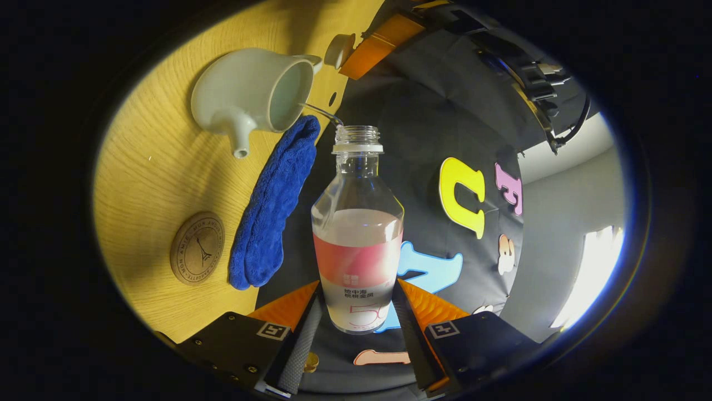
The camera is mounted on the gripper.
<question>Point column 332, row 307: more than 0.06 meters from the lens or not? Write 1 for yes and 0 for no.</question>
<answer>1</answer>
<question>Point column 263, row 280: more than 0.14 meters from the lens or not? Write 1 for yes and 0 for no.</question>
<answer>1</answer>
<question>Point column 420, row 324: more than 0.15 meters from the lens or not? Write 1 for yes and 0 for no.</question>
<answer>0</answer>
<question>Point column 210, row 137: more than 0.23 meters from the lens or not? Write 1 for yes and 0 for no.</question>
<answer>0</answer>
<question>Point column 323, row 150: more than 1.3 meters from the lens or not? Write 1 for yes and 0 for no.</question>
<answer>0</answer>
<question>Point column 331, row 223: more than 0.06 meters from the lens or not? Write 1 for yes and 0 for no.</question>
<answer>1</answer>
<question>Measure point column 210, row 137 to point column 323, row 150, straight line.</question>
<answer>0.433 meters</answer>
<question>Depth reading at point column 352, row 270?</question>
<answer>0.093 meters</answer>
